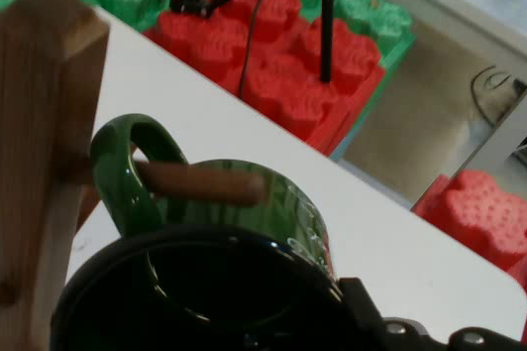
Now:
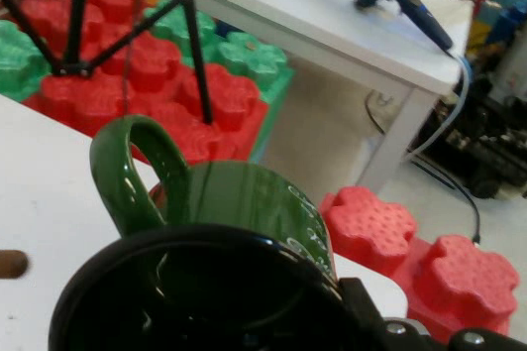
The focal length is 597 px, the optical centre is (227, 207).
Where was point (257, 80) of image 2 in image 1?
[378, 42]
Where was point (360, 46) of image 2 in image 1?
[495, 19]
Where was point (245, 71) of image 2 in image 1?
[366, 31]
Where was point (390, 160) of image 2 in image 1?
[503, 147]
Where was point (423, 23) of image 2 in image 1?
out of view
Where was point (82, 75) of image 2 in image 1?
[201, 15]
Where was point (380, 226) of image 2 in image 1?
[500, 219]
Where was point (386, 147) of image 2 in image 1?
[500, 131]
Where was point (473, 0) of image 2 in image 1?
out of view
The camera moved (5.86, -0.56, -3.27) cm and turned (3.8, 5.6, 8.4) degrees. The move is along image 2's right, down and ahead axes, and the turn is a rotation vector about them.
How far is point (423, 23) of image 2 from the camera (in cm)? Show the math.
Match in image 1: out of view, so can't triangulate
Depth: about 119.6 cm
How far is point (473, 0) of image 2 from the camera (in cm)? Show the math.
Match in image 1: out of view, so can't triangulate
Depth: about 157.3 cm
